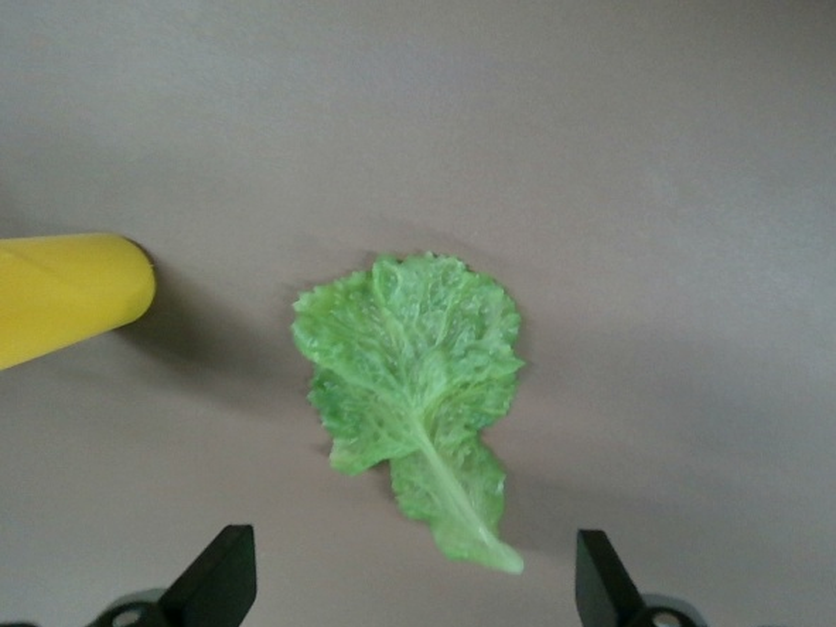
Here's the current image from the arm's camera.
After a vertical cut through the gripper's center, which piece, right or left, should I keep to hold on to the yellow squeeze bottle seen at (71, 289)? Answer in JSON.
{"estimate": "left"}
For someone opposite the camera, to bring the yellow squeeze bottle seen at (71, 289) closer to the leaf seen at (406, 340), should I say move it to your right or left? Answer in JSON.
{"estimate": "left"}
